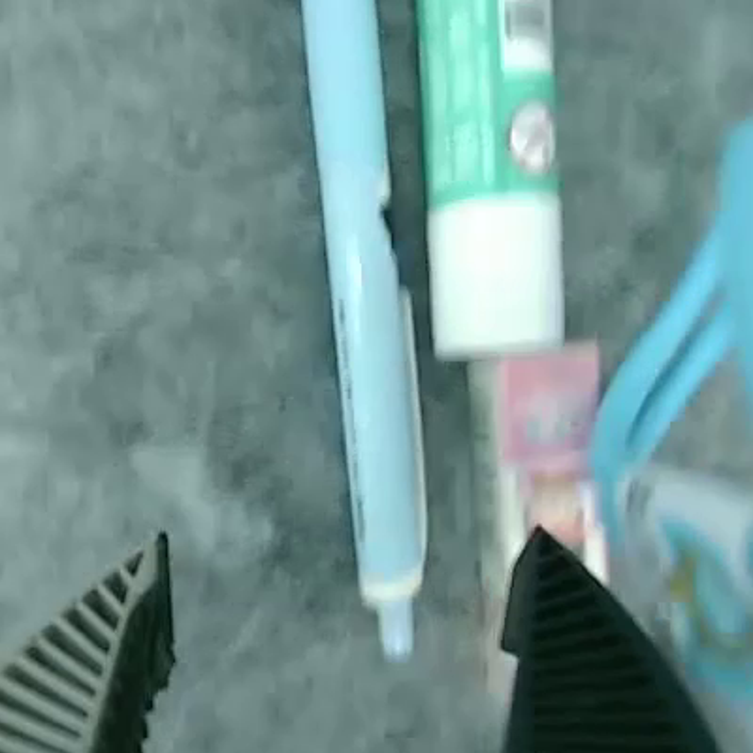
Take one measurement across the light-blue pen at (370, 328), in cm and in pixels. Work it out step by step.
True size: about 1.3 cm
Edges: (333, 332), (411, 324)
Size in the image = sqrt((411 - 333)^2 + (332 - 324)^2) = 78 px
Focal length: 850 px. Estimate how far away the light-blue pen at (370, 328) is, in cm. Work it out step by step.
Depth = focal length * true size / size in the image = 850 * 1.3 / 78 = 14.2 cm
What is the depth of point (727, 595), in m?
0.146
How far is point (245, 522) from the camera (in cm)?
13.9
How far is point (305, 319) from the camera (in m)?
0.137
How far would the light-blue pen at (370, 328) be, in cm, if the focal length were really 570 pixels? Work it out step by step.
Depth = focal length * true size / size in the image = 570 * 1.3 / 78 = 9.5 cm
